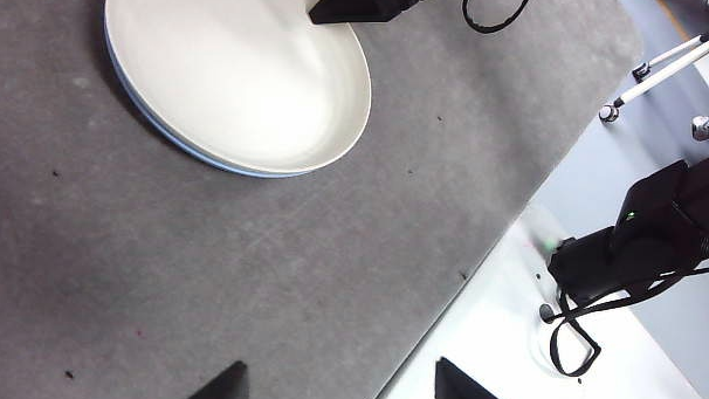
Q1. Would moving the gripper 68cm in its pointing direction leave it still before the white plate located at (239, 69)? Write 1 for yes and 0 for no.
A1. 0

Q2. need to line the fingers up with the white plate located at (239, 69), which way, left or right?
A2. left

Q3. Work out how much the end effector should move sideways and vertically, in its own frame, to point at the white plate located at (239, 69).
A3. 8.3cm left; 5.6cm up

